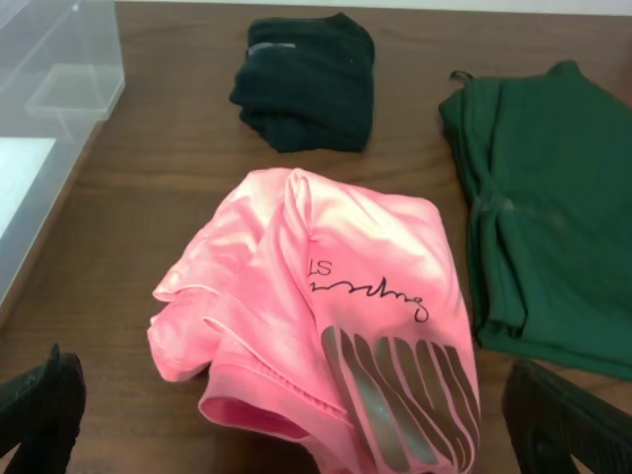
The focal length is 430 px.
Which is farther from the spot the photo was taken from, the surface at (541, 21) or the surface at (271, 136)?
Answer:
the surface at (541, 21)
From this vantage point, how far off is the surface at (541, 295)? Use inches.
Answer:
8.7 inches
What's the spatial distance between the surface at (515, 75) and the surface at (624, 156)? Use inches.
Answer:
7.2 inches
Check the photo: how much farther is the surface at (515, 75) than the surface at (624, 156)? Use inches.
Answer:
5.6 inches
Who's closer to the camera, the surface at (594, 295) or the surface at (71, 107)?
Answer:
the surface at (594, 295)
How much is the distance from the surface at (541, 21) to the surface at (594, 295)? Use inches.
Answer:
18.7 inches
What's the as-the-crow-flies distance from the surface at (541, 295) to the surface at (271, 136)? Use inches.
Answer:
8.7 inches
